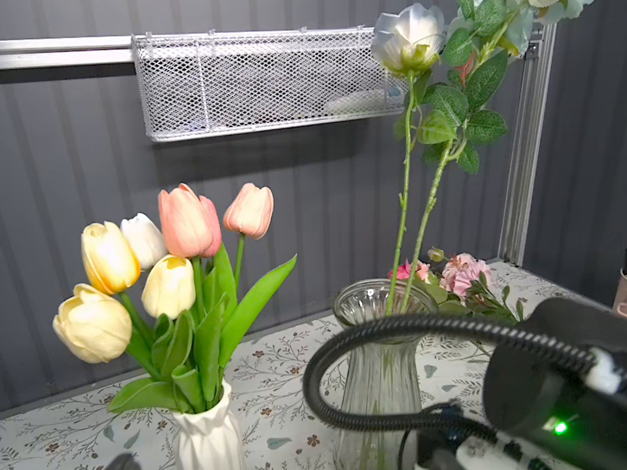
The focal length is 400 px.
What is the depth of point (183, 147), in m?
0.60
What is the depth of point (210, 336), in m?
0.30
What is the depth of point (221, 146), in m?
0.62
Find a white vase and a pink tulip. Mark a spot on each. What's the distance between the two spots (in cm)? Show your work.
White vase: pixel (211, 454), depth ≈ 33.1 cm
Pink tulip: pixel (250, 209), depth ≈ 31.9 cm
Offset across the image ≈ 19.2 cm
Depth offset = 33.1 - 31.9 = 1.2 cm
Total distance = sqrt(offset across the image^2 + depth offset^2) = sqrt(19.2^2 + 1.2^2) = 19.2 cm
